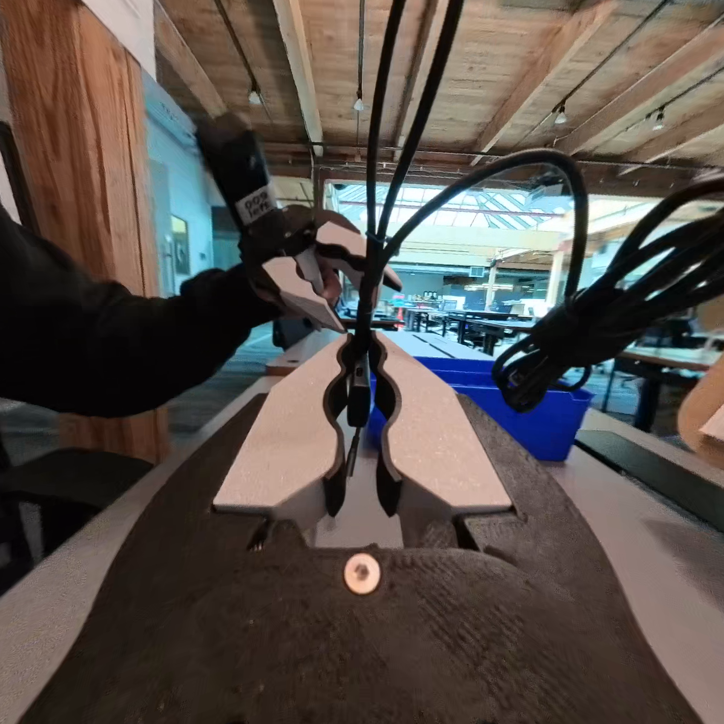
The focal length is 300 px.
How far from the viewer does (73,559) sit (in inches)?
8.97

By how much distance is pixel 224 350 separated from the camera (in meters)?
0.400

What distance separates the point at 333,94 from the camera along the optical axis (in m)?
3.780

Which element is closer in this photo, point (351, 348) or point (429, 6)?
point (351, 348)

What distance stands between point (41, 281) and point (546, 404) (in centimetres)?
60.9

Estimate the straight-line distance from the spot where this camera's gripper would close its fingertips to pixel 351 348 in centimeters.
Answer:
2.8

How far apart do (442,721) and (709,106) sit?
6.415 meters

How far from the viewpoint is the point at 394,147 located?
14.519ft

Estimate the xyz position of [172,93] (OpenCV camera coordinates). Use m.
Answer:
(-2.269, -3.219, 3.645)

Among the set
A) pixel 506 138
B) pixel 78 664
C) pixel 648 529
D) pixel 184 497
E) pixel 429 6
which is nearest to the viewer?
pixel 78 664

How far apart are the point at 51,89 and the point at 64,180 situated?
166mm

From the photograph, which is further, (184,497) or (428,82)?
(428,82)

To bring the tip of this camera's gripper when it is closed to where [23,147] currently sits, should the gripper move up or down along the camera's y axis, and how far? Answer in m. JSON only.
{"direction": "up", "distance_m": 0.430}

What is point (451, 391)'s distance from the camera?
0.314 feet

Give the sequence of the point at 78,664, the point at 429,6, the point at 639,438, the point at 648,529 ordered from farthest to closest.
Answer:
1. the point at 429,6
2. the point at 639,438
3. the point at 648,529
4. the point at 78,664

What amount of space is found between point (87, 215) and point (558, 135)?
6.015 meters

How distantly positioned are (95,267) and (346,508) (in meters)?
0.783

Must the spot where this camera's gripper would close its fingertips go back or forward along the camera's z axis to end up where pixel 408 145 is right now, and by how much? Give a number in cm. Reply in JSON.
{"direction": "back", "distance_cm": 3.9}

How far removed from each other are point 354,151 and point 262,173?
219.69 inches

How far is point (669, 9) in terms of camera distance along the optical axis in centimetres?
256.5

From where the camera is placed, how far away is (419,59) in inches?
118.06

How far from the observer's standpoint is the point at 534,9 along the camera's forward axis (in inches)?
103.19

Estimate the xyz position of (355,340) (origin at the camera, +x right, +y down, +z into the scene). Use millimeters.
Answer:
(-3, -10, 136)

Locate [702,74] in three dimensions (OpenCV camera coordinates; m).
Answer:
(3.610, -3.054, 3.222)

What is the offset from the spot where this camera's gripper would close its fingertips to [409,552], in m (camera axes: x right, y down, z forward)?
(0.008, 0.047, -0.100)

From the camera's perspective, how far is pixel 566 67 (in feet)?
10.546

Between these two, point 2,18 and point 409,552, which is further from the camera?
point 2,18
